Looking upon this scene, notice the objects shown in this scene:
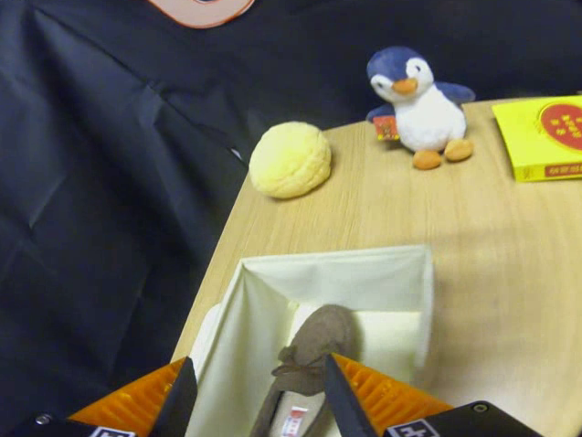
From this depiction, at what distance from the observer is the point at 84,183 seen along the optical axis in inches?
26.53

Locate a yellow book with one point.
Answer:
(566, 138)

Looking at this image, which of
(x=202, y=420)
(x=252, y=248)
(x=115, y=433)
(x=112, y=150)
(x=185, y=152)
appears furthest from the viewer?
(x=185, y=152)

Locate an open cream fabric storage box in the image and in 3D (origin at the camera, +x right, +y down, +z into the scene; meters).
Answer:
[395,272], at (0.091, 0.052, 0.246)

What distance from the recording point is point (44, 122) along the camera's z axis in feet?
1.854

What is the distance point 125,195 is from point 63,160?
22.7 centimetres

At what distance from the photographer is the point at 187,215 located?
974 mm

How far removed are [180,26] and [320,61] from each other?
377 mm

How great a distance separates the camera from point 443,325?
29.5 cm

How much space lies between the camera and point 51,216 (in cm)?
58.6

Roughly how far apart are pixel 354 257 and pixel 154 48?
0.846m

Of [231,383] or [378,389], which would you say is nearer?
[378,389]

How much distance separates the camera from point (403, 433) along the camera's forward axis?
6.3 centimetres

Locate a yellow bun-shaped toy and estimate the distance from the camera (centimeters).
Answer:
(291, 160), 49.6 centimeters

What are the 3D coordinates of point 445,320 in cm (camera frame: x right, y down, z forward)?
(18.4, 13.0, 29.8)

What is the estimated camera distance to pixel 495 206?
1.150ft

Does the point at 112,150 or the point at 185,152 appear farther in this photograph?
the point at 185,152

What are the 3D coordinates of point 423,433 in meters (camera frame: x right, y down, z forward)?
(0.043, 0.072, 0.060)

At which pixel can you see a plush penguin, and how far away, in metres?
(420, 111), 0.397 metres

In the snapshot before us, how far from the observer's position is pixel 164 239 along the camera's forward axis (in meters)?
0.882

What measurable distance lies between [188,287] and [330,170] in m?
0.654
